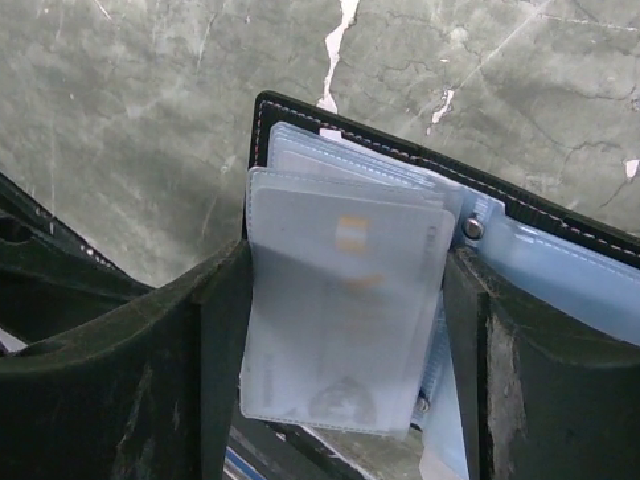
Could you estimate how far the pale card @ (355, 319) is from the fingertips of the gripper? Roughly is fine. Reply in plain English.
Straight-line range from the fingertips to the pale card @ (355, 319): 1 inch.
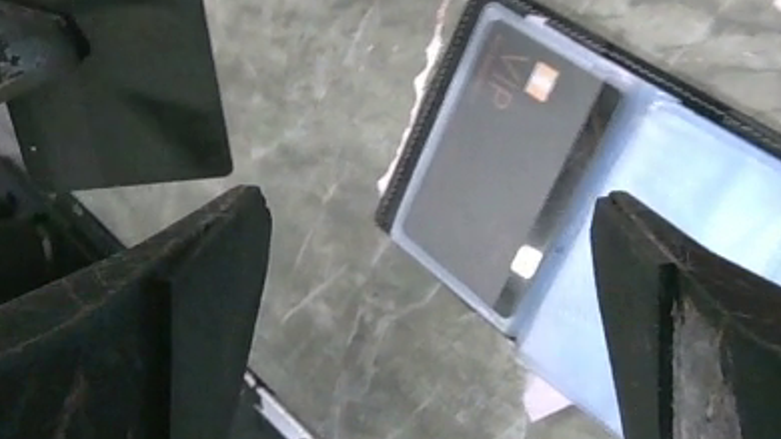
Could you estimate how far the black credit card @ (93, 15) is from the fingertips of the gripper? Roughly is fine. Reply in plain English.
Straight-line range from the fingertips to the black credit card @ (93, 15): 4 inches.
